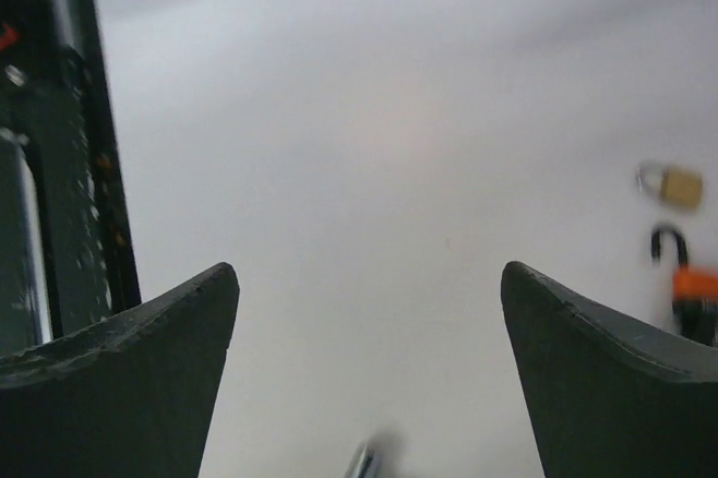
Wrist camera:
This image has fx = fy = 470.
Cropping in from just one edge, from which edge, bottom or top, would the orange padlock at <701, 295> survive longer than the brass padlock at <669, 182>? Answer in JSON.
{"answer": "top"}

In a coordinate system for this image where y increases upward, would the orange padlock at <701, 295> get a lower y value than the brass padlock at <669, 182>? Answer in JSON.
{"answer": "yes"}

